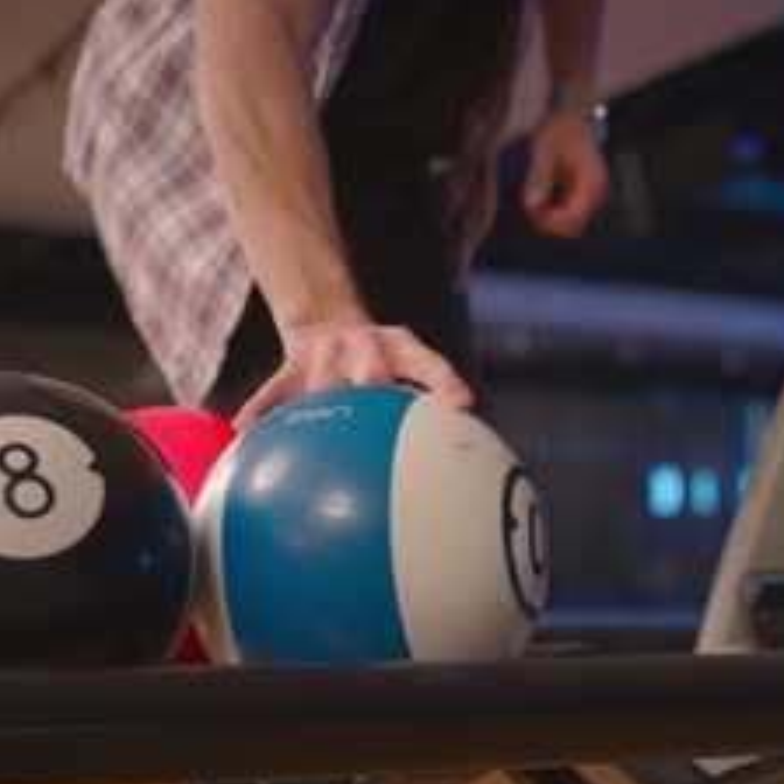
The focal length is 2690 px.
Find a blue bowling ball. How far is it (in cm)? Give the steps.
Pixel: (369, 537)
Endpoints: (197, 537), (544, 533)
Size in pixels = √((544 - 197)² + (537 - 533)²) = 347 px
Physical size ≈ 21.6 cm
Distance from the camera = focal length · physical size / size in pixels = 2690 · 21.6 / 347 = 167.4 cm
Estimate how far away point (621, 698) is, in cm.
153.5
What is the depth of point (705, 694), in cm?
156.1
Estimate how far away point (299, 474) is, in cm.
167.9
